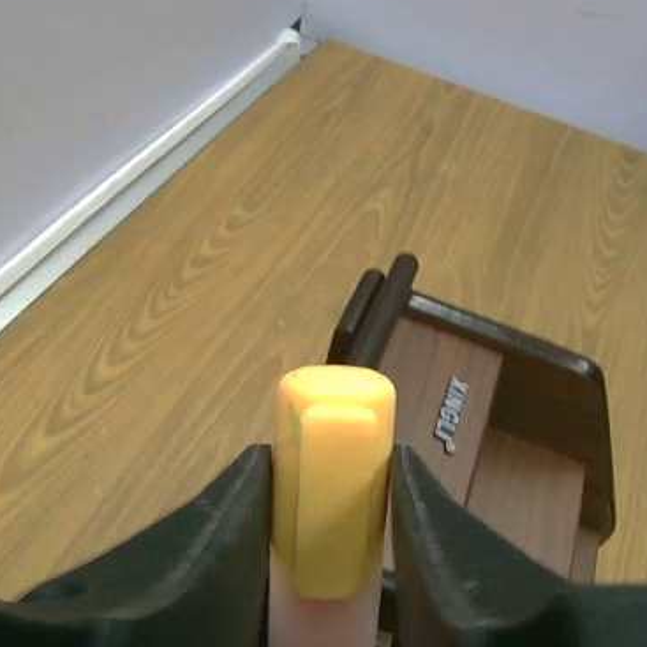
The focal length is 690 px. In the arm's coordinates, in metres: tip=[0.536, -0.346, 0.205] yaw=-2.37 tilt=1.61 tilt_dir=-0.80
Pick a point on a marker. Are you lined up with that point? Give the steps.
Marker: at (334, 432)
Where the gripper would land, going straight down: (331, 462)
Offset right in the image ≈ -0.001 m
Offset up in the image ≈ -0.007 m (measured parallel to the ground, though from here the point appears above the landing spot)
Image right, in the arm's axes = (cos(yaw), sin(yaw)) = (cos(-2.37), sin(-2.37)) = (-0.717, -0.697)
Image up, in the arm's axes = (-sin(yaw), cos(yaw)) = (0.697, -0.717)
Move = offset right * image right + offset up * image up = -0.001 * (-0.717, -0.697) + (-0.007) * (0.697, -0.717) = (-0.004, 0.006) m
New position = tip + move = (0.536, -0.346) + (-0.004, 0.006) = (0.532, -0.340) m
Distance to move = sqrt((-0.004)^2 + 0.006^2) = 0.007 m
Lined up (within 0.02 m)? 0.007 < 0.02, so yes
